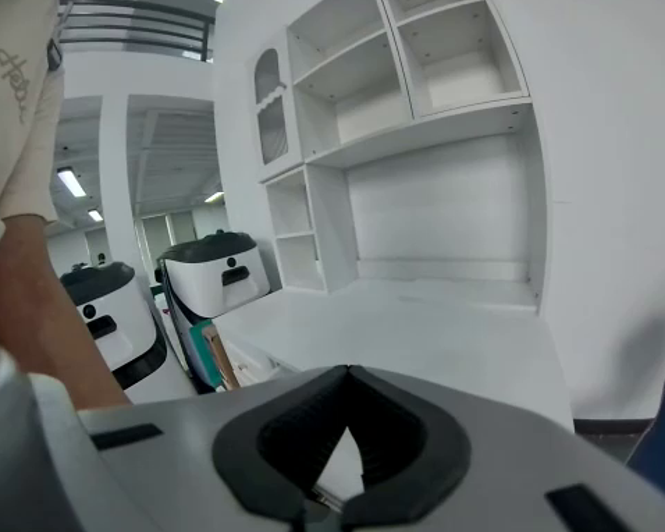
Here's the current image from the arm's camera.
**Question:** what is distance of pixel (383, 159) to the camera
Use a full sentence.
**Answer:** The estimated depth of pixel (383, 159) from the camera is 0.777 m.

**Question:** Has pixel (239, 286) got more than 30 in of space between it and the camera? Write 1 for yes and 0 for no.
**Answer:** 1

